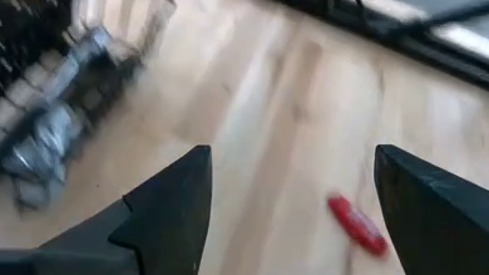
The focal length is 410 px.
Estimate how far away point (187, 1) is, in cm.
60.5
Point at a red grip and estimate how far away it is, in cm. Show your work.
Position in the image: (355, 222)
Endpoints: (329, 197), (385, 253)
Span in pixels = sqrt((385 - 329)^2 + (253 - 197)^2) = 79 px
Real span ≈ 7.5 cm
Depth = focal length * real span / span in pixels = 410 * 7.5 / 79 = 38.9 cm
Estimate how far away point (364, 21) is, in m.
0.667
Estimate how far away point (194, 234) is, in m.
0.086
